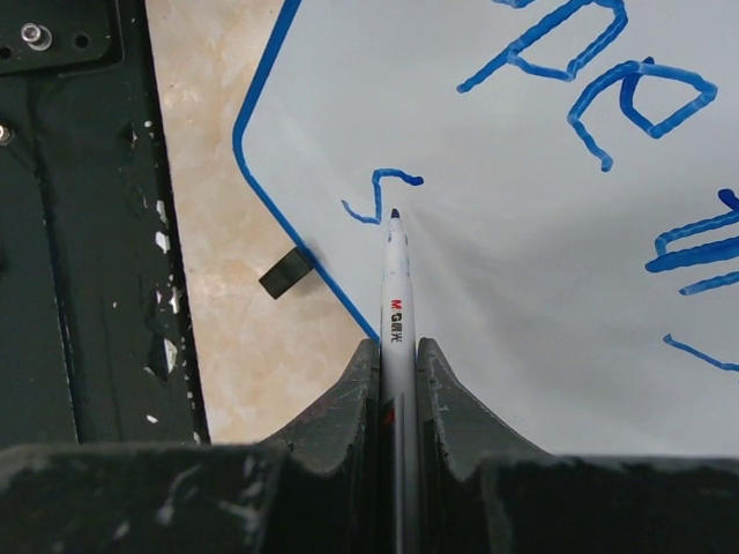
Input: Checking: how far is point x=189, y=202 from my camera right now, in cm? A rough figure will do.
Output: Its depth is about 28 centimeters.
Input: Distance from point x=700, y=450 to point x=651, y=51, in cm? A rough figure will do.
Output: My estimate is 12 centimeters.
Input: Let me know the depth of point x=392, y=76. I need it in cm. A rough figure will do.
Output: Looks like 16 centimeters.
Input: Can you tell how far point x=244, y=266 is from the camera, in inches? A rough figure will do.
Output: Depth: 11 inches.
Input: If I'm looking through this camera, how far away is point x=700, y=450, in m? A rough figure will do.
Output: About 0.15 meters from the camera.
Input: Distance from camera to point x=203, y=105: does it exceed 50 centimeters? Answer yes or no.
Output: No
